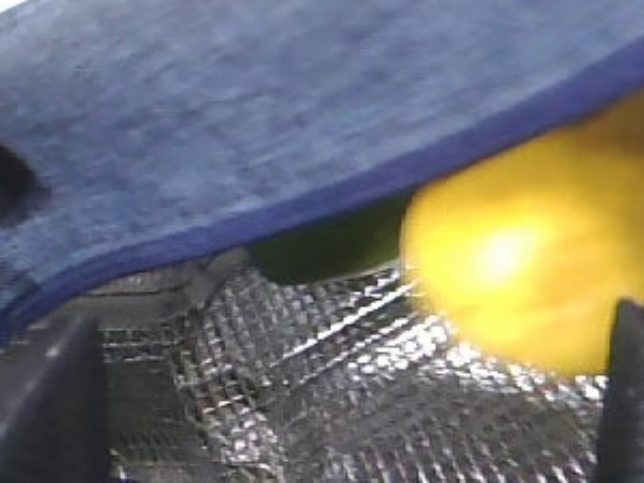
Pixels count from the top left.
- Give me the depth of pixel (x=26, y=301). I need it in m. Just the number.
= 0.166
- Is it the case that pixel (x=610, y=54) is closer to the camera than pixel (x=177, y=389)?
= yep
- Pixel (x=348, y=114) or pixel (x=610, y=451): which one is nearer the camera?
= pixel (x=610, y=451)
- Distance of pixel (x=640, y=475) from the lens, in m? Just the number.
= 0.108
- What distance separates pixel (x=196, y=217) from the camera, in m? Just the number.
= 0.149
